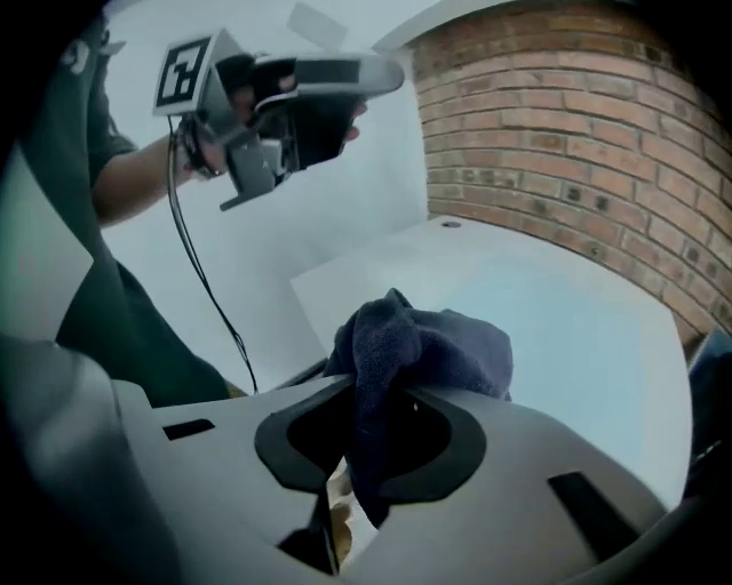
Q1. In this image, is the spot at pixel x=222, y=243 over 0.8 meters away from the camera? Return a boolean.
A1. False

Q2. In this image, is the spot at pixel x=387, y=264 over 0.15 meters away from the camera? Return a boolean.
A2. True

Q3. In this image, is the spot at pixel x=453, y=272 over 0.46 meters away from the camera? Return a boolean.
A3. False

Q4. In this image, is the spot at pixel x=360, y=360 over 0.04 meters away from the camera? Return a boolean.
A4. True

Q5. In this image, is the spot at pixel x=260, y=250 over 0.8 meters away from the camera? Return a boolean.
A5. False

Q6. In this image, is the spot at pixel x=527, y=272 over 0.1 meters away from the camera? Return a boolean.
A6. True

